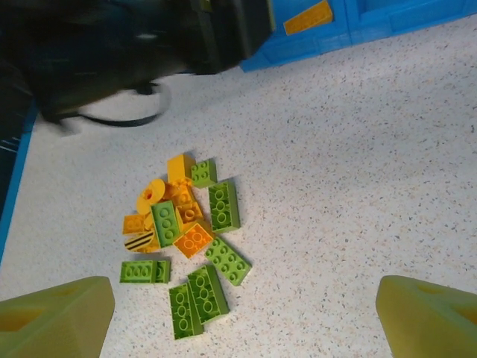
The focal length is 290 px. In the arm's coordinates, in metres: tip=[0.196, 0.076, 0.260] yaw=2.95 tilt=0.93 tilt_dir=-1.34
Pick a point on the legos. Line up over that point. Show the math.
Legos: at (186, 239)
Where the gripper would land: (360, 291)
Offset right in the image ≈ -0.208 m
Offset up in the image ≈ 0.068 m
Image right, in the arm's axes = (cos(yaw), sin(yaw)) = (cos(2.95), sin(2.95)) = (-0.982, 0.190)
Image up, in the arm's axes = (-sin(yaw), cos(yaw)) = (-0.190, -0.982)
Move = offset right * image right + offset up * image up = -0.208 * (-0.982, 0.190) + 0.068 * (-0.190, -0.982) = (0.191, -0.106) m
Goal = tip + move = (0.196, 0.076) + (0.191, -0.106) = (0.387, -0.030) m
Length of the move = sqrt(0.191^2 + (-0.106)^2) = 0.218 m
Lined up before moving (within 0.02 m)? 0.218 >= 0.02, so no
